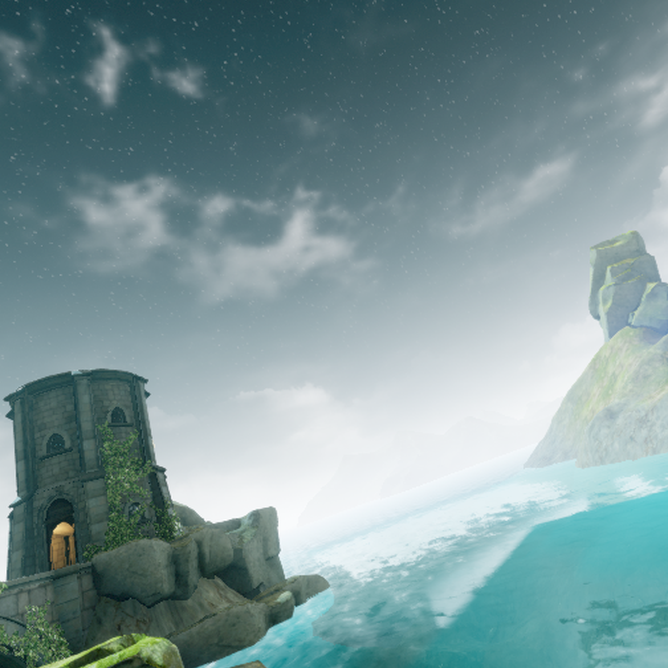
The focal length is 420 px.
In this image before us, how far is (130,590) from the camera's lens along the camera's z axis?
17.9m

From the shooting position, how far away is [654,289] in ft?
172

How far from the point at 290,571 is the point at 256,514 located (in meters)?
54.9

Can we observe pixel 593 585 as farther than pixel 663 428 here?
No

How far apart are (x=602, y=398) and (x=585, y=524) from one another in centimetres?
2347

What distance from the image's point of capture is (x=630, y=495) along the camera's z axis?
27.7m

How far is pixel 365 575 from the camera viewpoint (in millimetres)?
60400

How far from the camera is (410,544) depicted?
60639 millimetres

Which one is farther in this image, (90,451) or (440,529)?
(440,529)

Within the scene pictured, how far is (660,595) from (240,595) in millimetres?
20650

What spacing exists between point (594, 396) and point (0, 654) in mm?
57764

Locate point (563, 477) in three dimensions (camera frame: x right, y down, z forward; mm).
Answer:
(26334, 16508, 47410)

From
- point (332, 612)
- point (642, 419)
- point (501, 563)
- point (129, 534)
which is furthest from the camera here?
point (332, 612)

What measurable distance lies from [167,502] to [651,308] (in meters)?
57.7

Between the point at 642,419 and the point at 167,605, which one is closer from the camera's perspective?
the point at 167,605

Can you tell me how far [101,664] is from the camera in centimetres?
586

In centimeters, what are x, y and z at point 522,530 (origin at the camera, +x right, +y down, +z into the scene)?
(1811, 1888, 3974)

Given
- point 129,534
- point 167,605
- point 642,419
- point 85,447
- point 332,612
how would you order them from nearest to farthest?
point 167,605, point 129,534, point 85,447, point 642,419, point 332,612

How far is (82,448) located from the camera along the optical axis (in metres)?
21.8

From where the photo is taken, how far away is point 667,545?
70.0 feet

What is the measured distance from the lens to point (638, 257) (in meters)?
57.3

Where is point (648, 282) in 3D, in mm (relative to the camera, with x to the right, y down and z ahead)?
(41481, -6614, 54517)

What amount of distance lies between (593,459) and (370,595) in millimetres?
31768
